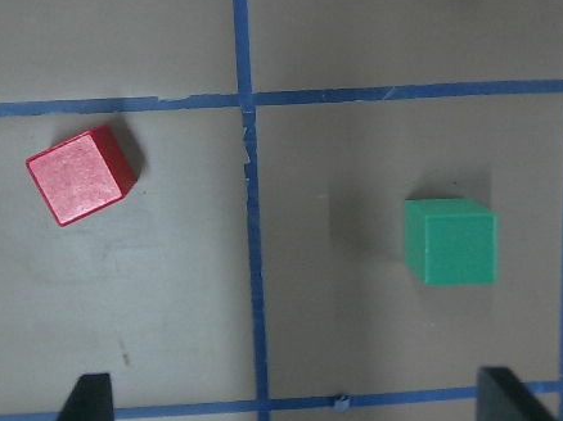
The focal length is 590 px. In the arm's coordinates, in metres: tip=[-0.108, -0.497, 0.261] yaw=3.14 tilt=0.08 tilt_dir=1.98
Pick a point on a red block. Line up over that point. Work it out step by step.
Red block: at (84, 173)
Spot straight below the gripper: (248, 182)
Offset right in the image ≈ -0.104 m
Offset up in the image ≈ 0.017 m
Image right, in the arm's axes = (cos(yaw), sin(yaw)) = (cos(3.14), sin(3.14)) = (-1.000, 0.002)
Image up, in the arm's axes = (-sin(yaw), cos(yaw)) = (-0.002, -1.000)
Move = offset right × image right + offset up × image up = -0.104 × (-1.000, 0.002) + 0.017 × (-0.002, -1.000) = (0.104, -0.017) m
New position = tip + move = (-0.108, -0.497) + (0.104, -0.017) = (-0.004, -0.514) m
Length of the move = √(0.104² + (-0.017)²) = 0.105 m
Lined up before the move (within 0.02 m)? 0.105 ≥ 0.02, so no
